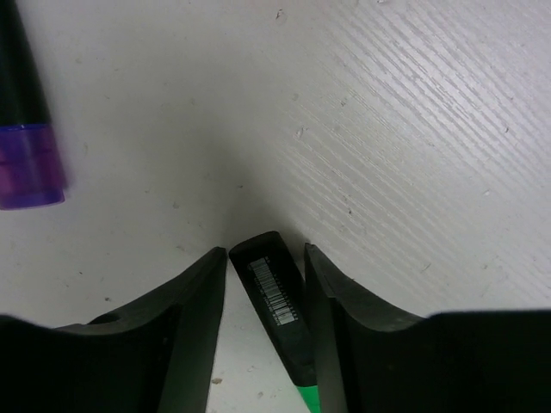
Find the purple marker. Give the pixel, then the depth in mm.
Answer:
(26,120), 125 mm

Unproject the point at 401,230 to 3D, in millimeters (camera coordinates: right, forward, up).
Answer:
(53, 146, -9)

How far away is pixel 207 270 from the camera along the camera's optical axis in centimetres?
11.1

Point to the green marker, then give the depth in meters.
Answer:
(277, 301), 0.145 meters

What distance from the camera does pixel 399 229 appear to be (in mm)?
146

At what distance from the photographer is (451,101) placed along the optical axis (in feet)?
0.417

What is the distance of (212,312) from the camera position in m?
0.112

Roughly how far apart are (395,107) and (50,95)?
0.448 ft

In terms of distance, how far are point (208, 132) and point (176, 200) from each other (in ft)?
0.108

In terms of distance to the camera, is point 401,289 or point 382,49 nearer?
point 382,49

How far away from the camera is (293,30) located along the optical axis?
0.122 meters

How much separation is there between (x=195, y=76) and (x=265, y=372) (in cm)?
14.6

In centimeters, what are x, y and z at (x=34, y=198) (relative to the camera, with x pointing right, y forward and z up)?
(-9.6, 13.4, 0.4)

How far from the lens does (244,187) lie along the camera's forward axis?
143 millimetres

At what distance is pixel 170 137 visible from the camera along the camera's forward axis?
0.138 m

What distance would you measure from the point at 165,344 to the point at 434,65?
12.6 cm

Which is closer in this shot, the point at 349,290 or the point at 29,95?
the point at 349,290

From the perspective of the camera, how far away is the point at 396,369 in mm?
43
